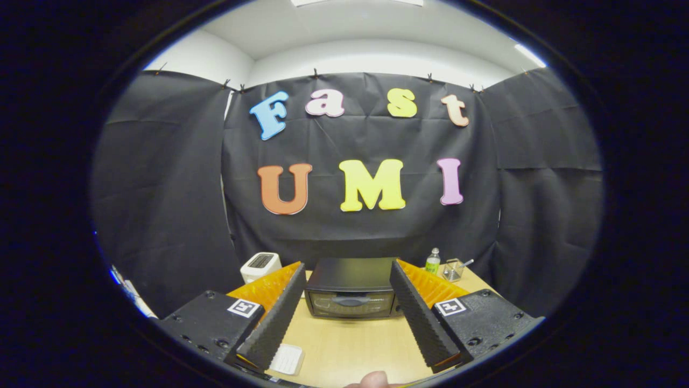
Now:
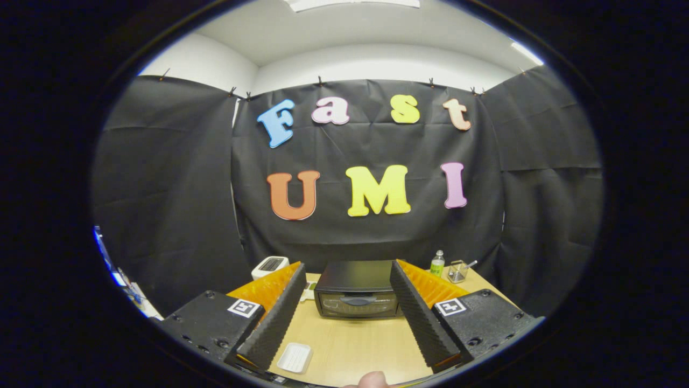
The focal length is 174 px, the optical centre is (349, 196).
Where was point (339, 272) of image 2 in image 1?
[332, 271]
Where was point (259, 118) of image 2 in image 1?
[252, 110]
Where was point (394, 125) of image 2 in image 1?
[391, 118]
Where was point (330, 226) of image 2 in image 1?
[322, 221]
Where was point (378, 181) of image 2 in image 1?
[372, 175]
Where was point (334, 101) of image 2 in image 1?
[328, 93]
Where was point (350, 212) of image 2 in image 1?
[342, 207]
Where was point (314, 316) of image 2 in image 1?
[305, 316]
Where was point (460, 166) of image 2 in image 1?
[457, 162]
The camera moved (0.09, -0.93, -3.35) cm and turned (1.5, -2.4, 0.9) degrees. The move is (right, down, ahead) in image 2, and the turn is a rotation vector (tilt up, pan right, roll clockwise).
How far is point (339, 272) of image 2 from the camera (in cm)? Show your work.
Match in image 1: (332, 271)
Lens distortion: too large to triangulate
Depth ≈ 56.6 cm
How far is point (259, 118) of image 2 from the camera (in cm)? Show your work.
Match in image 1: (252, 110)
Lens distortion: too large to triangulate
Depth ≈ 96.5 cm
